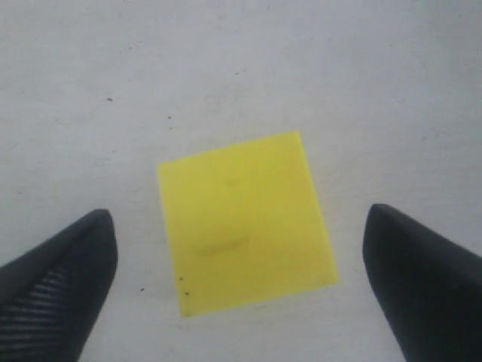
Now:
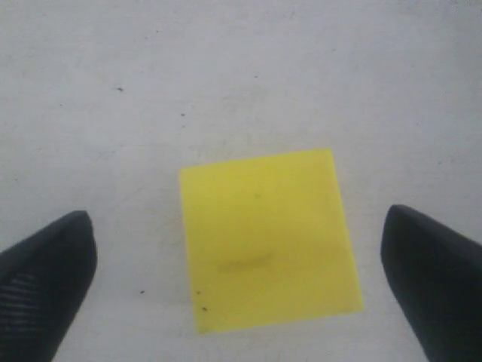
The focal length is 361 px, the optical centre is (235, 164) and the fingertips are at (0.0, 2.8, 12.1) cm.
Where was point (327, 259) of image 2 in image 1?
[300, 236]
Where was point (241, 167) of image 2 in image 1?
[215, 157]
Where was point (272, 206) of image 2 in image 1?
[245, 191]
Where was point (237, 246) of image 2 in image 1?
[215, 232]
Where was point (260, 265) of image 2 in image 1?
[237, 248]
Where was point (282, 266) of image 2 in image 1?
[258, 247]
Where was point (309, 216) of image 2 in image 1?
[280, 198]
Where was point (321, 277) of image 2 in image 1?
[295, 255]
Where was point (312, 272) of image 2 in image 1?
[286, 250]
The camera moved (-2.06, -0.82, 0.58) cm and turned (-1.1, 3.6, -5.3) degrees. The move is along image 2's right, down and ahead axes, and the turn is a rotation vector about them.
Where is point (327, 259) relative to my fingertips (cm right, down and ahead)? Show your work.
In image 1: (300, 236)
Lens distortion: small
Corrected for the turn = (300, 236) rotated by (1.1, -3.6, 5.3) degrees = (270, 233)
Disparity in x = 270 - 327 = -57 px
Pixels from centre = 270 - 235 = 35 px
Depth = (focal length * move right - pixels from centre * move ahead) / disparity = (361 * (-2.06) - 35 * 0.58) / (-57) = (-743.66 - 20.3) / (-57) = -763.96 / (-57) = 13.4 cm
Right of the camera = (x - centre x) * depth / focal length = (327 - 235) * 13.4 / 361 = 3.4 cm
Down from the camera = (y - centre y) * depth / focal length = (259 - 164) * 13.4 / 361 = 3.5 cm
Offset = (right, down, depth) - fingertips = (3.4, 3.5, 13.4) - (0.0, 2.8, 12.1) = (3.4, 0.7, 1.3) cm
Is that point where the fingertips would close? maybe
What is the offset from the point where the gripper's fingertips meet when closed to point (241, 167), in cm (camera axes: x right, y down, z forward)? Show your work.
In image 1: (215, 157)
Lens distortion: small
Corrected for the turn = (215, 157) rotated by (1.1, -3.6, 5.3) degrees = (193, 147)
Disparity in x = 193 - 241 = -48 px
Pixels from centre = 193 - 235 = -42 px
Depth = (focal length * move right - pixels from centre * move ahead) / disparity = (361 * (-2.06) - (-42) * 0.58) / (-48) = (-743.66 - (-24.36)) / (-48) = -719.3 / (-48) = 15.0 cm
Right of the camera = (x - centre x) * depth / focal length = (241 - 235) * 15.0 / 361 = 0.2 cm
Down from the camera = (y - centre y) * depth / focal length = (167 - 164) * 15.0 / 361 = 0.1 cm
Offset = (right, down, depth) - fingertips = (0.2, 0.1, 15.0) - (0.0, 2.8, 12.1) = (0.2, -2.7, 2.9) cm
Is that point where the fingertips would close? no
